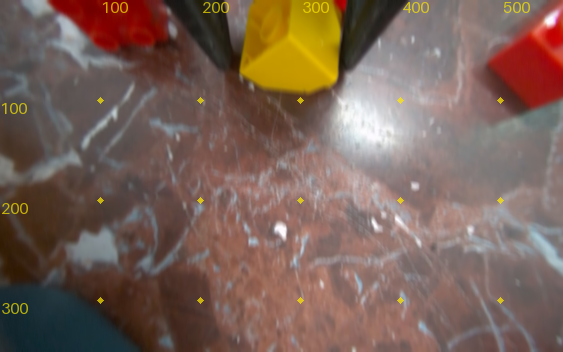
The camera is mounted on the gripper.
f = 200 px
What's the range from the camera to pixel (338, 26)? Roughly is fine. 9 centimetres
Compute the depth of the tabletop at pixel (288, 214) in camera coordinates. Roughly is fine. 9 centimetres
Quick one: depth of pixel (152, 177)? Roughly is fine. 9 centimetres
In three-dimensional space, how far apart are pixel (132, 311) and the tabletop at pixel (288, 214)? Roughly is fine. 7 centimetres
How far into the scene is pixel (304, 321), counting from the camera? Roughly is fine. 8 centimetres
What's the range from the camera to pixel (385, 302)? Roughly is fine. 8 centimetres
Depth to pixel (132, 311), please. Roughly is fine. 8 centimetres
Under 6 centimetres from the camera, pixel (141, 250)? No
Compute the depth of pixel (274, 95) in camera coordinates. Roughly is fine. 10 centimetres
